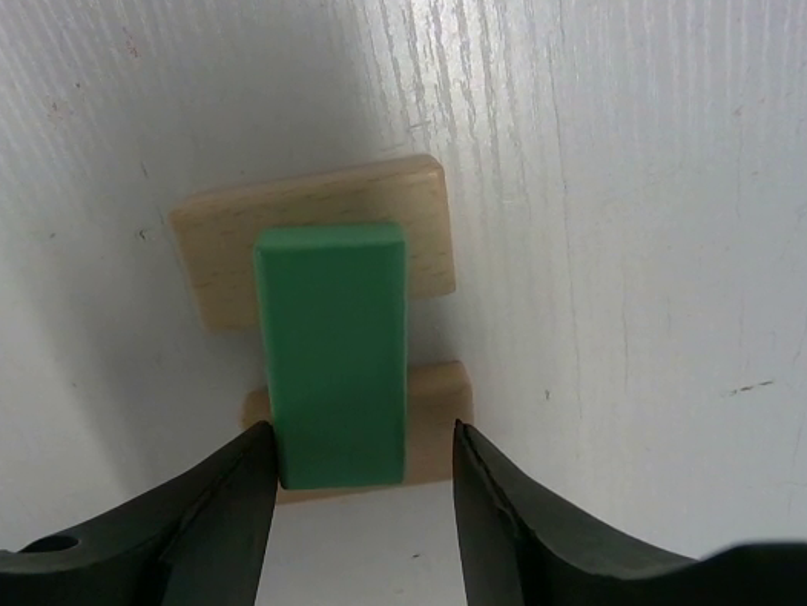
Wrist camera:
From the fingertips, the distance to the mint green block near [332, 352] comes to 0.03 m.
